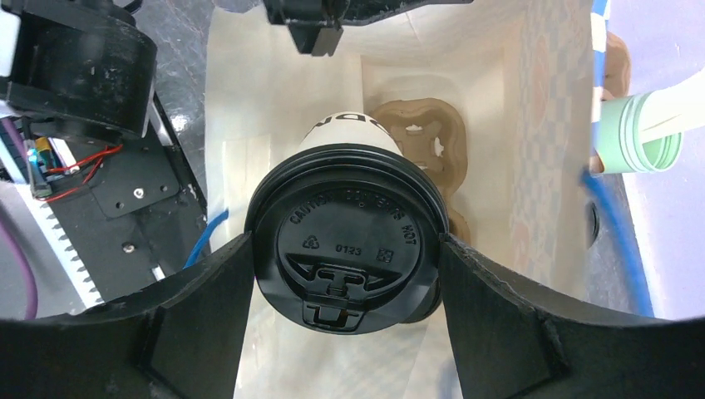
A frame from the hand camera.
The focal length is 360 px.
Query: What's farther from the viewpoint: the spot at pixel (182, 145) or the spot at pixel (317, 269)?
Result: the spot at pixel (182, 145)
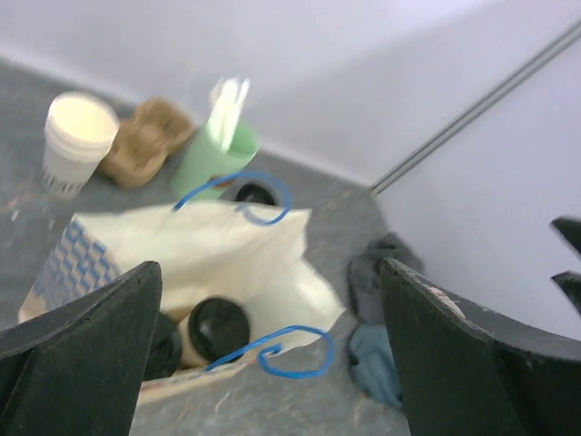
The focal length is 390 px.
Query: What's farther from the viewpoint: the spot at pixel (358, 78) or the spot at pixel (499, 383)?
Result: the spot at pixel (358, 78)
